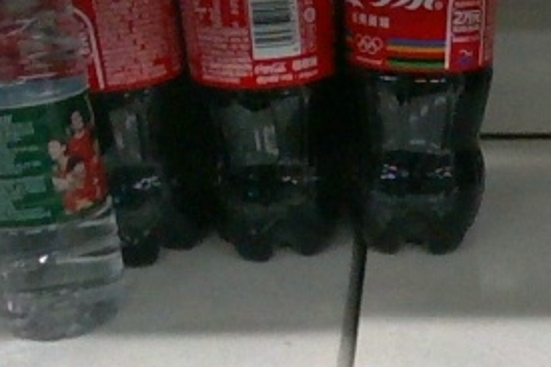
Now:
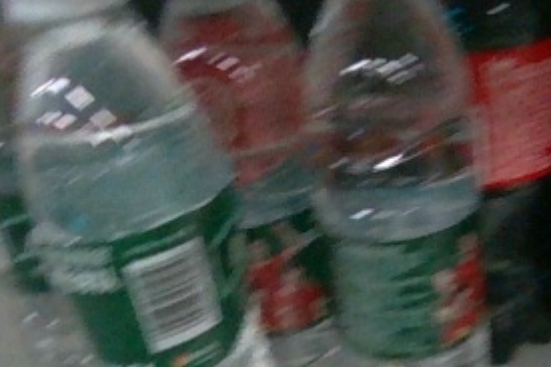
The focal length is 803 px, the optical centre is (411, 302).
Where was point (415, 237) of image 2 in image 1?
[22, 107]
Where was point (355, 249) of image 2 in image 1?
out of view
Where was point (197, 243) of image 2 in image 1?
out of view
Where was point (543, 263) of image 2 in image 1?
[172, 167]
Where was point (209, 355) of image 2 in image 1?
out of view
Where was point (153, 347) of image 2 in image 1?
out of view
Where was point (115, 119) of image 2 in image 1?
out of view
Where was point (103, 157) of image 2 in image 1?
out of view
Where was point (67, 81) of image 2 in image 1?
out of view
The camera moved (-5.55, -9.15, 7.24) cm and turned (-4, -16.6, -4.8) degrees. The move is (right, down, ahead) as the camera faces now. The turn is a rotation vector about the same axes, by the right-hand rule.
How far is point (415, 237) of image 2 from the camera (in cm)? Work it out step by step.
In image 1: (22, 107)
Lens distortion: small
With the camera's turn undone = (22, 107) rotated by (4, 16.6, 4.8) degrees = (294, 45)
Shift in y = 45 - 237 = -192 px
Pixels from centre = 45 - 302 = -257 px
Depth = (focal length * move down - pixels from centre * move ahead) / shift = (803 * (-9.15) - (-257) * 7.24) / (-192) = (-7347.45 - (-1860.68)) / (-192) = -5486.77 / (-192) = 28.6 cm
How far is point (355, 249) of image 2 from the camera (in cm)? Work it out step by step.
In image 1: out of view, so can't triangulate
Estimated depth ≈ 28.9 cm
